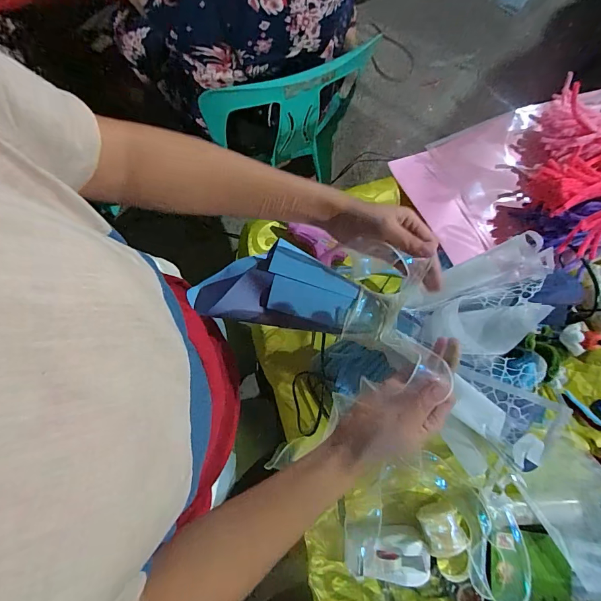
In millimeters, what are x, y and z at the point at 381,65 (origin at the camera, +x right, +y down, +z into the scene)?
(326, -946, 1525)

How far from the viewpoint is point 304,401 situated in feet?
1.75

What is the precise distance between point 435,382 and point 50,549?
283mm

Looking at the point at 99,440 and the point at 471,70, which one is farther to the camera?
the point at 471,70

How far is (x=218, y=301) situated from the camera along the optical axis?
457 mm

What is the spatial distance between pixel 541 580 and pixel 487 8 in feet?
6.48

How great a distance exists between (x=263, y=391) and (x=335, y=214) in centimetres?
92.2

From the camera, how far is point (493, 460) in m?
0.48

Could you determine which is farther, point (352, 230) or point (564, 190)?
point (564, 190)

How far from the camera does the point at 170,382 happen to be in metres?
0.27

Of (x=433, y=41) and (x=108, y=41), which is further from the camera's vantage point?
(x=433, y=41)

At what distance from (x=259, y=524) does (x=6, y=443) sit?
24.0 centimetres

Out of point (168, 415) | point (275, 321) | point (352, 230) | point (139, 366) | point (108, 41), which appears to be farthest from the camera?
point (108, 41)

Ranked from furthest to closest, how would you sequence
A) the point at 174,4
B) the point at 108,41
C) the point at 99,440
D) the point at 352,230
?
the point at 108,41
the point at 174,4
the point at 352,230
the point at 99,440

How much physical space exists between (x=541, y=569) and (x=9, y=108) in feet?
2.28

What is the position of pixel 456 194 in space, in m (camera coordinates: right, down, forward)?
(0.241, -0.163, 0.584)

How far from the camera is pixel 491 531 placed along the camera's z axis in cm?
47.7

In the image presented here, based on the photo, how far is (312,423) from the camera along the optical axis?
52.5 centimetres

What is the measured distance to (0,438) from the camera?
0.16 m

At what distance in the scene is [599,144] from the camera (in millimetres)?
574

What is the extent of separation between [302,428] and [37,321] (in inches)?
15.96

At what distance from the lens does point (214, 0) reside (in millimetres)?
639

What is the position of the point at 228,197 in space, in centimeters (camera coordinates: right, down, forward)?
(-7.3, -10.5, 38.5)
